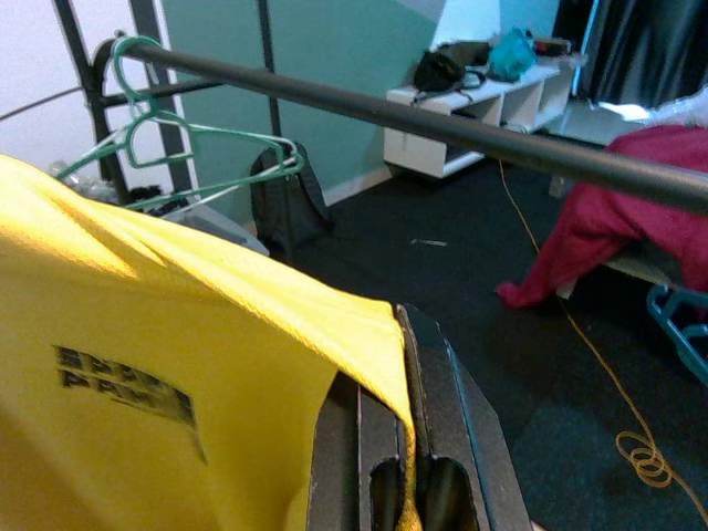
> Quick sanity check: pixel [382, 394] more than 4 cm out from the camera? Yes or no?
Yes.
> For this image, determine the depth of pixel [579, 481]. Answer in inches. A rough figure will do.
I'd estimate 40 in.
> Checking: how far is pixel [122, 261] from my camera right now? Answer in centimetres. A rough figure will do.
Around 10 cm.
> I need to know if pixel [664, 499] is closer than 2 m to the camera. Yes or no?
Yes.
